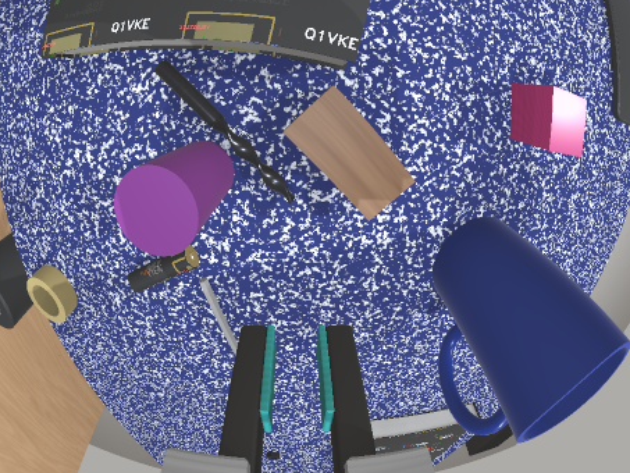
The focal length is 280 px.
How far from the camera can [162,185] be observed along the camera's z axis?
7.7cm

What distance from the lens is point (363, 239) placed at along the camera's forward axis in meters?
0.154

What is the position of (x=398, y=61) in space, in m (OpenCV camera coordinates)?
(0.041, -0.084, 0.112)

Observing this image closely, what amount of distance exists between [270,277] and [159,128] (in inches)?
4.14

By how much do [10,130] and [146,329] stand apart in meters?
0.191

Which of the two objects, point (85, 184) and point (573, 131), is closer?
point (573, 131)

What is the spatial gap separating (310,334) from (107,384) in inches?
10.12

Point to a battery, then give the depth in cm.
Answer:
(163, 269), 13.9 cm

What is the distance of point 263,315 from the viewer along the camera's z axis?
0.175 meters

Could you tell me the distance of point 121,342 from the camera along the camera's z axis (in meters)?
0.187

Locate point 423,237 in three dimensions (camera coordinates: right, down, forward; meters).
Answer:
(0.064, 0.000, 0.155)

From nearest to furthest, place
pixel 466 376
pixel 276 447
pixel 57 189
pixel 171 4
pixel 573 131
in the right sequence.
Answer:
pixel 171 4, pixel 573 131, pixel 57 189, pixel 466 376, pixel 276 447

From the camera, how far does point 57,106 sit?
3.98 inches

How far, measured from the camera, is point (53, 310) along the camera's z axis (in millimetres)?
153

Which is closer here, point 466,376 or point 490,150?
point 490,150

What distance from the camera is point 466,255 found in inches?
5.36

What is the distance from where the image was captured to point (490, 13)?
3.77 inches

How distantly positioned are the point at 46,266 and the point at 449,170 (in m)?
0.295

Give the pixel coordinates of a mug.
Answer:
[520, 330]

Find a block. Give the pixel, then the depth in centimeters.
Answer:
(349, 152), 11.5 centimeters

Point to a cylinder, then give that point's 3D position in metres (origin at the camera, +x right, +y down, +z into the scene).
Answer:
(173, 196), at (-0.045, -0.013, 0.079)
